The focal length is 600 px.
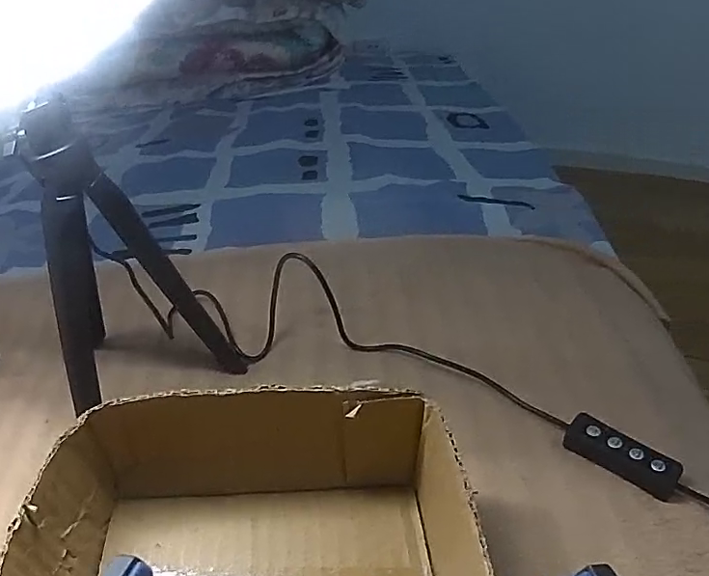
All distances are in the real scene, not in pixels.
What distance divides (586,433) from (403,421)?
0.114 m

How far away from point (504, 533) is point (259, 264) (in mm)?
298

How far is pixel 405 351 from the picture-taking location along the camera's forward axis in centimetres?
38.2

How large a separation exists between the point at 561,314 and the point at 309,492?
0.785 ft

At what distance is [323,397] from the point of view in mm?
257

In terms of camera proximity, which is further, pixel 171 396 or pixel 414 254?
pixel 414 254

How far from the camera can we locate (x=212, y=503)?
27.1cm

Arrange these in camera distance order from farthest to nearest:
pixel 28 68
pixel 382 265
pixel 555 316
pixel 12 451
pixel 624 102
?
pixel 624 102, pixel 382 265, pixel 555 316, pixel 12 451, pixel 28 68

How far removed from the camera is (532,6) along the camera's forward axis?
1.403m

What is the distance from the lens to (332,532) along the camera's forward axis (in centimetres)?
25.7

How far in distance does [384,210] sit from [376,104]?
1.442 ft

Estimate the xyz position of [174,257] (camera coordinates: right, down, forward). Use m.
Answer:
(-0.154, -0.030, 0.497)

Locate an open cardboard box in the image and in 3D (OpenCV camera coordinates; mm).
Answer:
[448, 503], at (38, 85, 224)

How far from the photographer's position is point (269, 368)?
372 millimetres

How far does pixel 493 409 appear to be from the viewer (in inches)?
13.17

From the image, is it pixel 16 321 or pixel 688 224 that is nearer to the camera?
pixel 16 321

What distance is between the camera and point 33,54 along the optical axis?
22.3cm

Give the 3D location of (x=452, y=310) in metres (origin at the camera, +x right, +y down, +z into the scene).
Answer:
(0.070, 0.015, 0.422)
